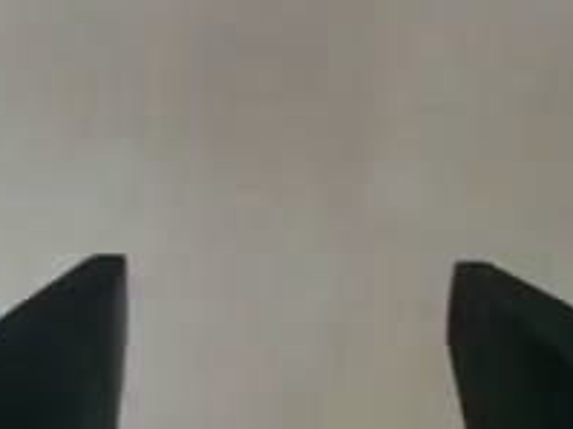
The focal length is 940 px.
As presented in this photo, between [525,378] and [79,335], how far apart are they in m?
0.04

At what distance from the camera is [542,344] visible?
0.09m

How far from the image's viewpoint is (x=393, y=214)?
151 mm

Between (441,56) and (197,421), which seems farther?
(197,421)

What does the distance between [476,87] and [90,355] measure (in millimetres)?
82

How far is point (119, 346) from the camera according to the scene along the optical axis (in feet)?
0.32

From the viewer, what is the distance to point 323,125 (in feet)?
0.48

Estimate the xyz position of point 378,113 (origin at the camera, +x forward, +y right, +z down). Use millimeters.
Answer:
(146, 14, -16)

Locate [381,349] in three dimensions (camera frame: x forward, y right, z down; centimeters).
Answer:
(16.0, 1.5, 2.2)

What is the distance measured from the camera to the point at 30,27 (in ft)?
0.47

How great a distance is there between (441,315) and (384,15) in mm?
50

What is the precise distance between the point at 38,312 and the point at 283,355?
0.08 meters

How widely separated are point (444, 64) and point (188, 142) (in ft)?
0.14

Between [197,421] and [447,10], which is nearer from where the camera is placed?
[447,10]

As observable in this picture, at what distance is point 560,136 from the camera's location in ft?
0.48

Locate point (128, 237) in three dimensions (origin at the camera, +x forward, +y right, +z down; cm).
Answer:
(15.4, -2.7, 0.4)

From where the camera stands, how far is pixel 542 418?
86 millimetres

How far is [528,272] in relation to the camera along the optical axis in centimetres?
15.4

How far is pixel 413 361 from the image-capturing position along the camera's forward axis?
0.16 metres

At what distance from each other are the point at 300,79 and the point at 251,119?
0.01m
